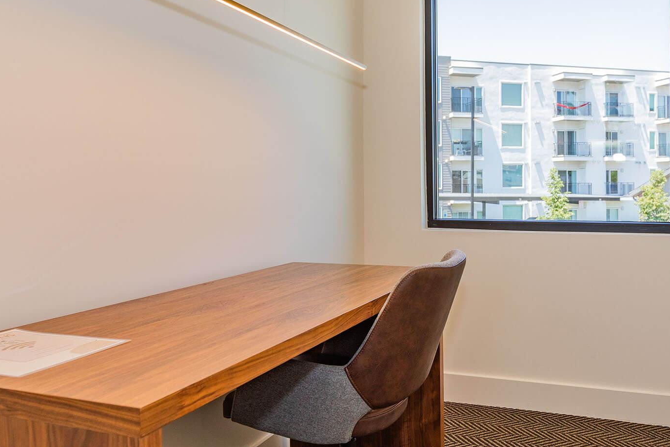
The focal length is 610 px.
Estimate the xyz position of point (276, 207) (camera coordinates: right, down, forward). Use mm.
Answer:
(-228, -62, 2492)

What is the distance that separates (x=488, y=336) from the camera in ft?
9.88

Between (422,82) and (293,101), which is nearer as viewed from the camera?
(293,101)

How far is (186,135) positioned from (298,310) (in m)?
0.76

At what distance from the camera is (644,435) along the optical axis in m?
2.55

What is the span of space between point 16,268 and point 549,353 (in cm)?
231

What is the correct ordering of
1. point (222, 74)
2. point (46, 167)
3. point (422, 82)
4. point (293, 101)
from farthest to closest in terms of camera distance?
point (422, 82) > point (293, 101) > point (222, 74) > point (46, 167)

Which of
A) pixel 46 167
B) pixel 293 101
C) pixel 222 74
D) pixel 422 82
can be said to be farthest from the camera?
pixel 422 82

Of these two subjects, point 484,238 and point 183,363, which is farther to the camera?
point 484,238

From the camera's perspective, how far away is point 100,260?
1.70m

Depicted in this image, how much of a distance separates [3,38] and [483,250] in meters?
2.23

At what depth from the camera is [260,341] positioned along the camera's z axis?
1271 mm

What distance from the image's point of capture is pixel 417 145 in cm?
316

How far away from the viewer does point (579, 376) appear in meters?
2.82

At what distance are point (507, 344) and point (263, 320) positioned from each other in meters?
1.85

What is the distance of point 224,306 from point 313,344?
0.36 m

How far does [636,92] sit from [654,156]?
32 cm

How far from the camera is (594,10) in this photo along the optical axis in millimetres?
2874

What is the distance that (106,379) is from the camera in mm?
1024

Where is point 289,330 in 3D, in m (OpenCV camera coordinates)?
(-0.10, 0.24, 1.37)

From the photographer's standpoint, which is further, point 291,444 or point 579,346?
point 579,346

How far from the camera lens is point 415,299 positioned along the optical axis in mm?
1529

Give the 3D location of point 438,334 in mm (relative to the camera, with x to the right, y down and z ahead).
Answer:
(301, 322, 1742)
